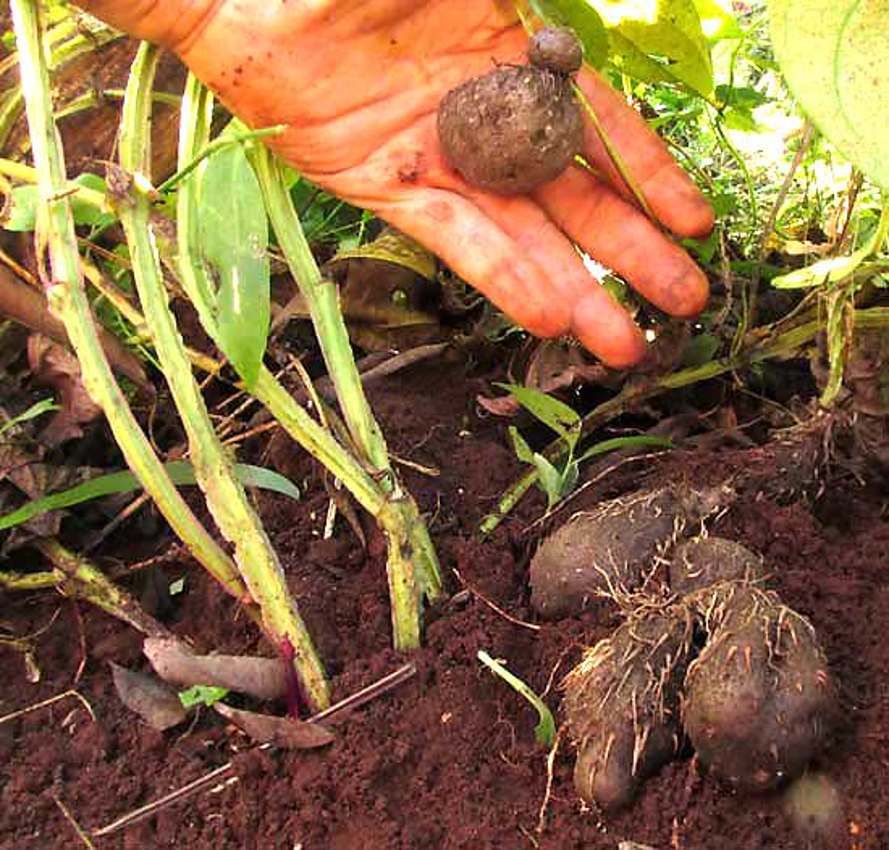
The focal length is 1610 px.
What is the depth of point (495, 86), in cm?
58.6
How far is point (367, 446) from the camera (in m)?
0.538
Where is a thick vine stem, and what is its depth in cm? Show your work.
Position in the image: (191, 401)
Edges: (138, 52), (312, 706)
Span in pixels = sqrt((312 - 138)**2 + (706 - 52)**2) = 677 px
Physical span ~ 21.2 cm
Distance from the camera = focal length * physical span / span in pixels = 1610 * 21.2 / 677 = 50.4 cm
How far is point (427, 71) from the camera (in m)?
0.644
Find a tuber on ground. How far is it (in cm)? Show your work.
Position in the image: (755, 687)
Edges: (744, 584), (766, 789)
Span in pixels = sqrt((766 - 744)**2 + (789 - 584)**2) = 206 px
Physical span ~ 6.0 cm
Distance from the camera = focal length * physical span / span in pixels = 1610 * 6.0 / 206 = 46.9 cm
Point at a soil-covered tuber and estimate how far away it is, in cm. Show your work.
Position in the image: (627, 705)
Edges: (595, 802), (660, 610)
Span in pixels = sqrt((660 - 595)**2 + (802 - 610)**2) = 203 px
Physical span ~ 6.1 cm
Distance from the camera = focal length * physical span / span in pixels = 1610 * 6.1 / 203 = 48.4 cm
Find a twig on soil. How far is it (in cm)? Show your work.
Position in the image: (230, 765)
Edges: (94, 836), (414, 668)
Span in pixels = sqrt((414 - 94)**2 + (836 - 668)**2) = 361 px
Physical span ~ 11.7 cm
Distance from the camera = focal length * physical span / span in pixels = 1610 * 11.7 / 361 = 52.2 cm
